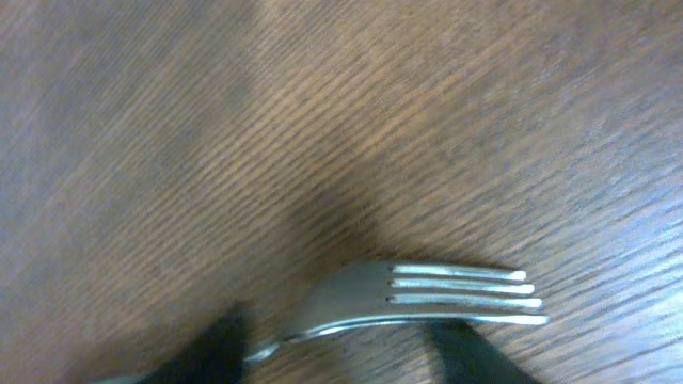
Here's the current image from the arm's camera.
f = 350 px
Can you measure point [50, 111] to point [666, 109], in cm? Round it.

about 19cm

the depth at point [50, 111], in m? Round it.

about 0.13m

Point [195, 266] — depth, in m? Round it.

about 0.12m

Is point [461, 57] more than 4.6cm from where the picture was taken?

yep

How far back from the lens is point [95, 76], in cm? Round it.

about 12cm

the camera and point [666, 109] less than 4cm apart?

nope

